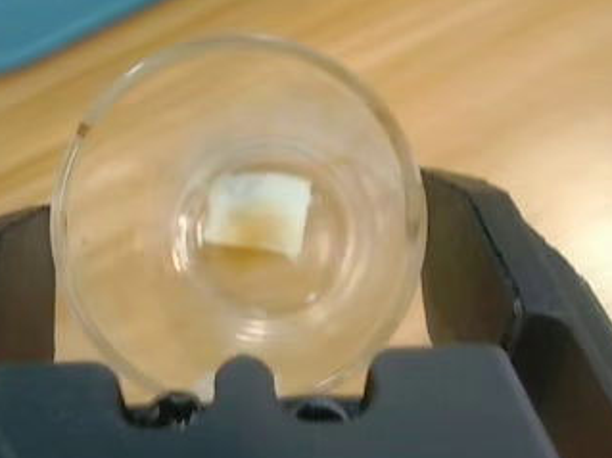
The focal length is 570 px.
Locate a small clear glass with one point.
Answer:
[236,215]

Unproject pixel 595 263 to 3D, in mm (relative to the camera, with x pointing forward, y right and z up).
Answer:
(184, 88, -11)

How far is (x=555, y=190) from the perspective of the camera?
185 mm

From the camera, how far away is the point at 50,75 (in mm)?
190

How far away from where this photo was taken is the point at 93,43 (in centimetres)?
19.0

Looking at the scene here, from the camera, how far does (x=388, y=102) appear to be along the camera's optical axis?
0.611 feet

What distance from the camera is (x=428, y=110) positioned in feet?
0.610

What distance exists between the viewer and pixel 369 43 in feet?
0.612

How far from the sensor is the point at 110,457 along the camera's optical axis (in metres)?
0.049

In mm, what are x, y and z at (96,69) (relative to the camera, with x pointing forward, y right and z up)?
(190, -72, 55)

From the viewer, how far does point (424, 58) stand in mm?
186

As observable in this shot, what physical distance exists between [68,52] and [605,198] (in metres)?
0.181

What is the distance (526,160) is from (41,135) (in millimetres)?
161
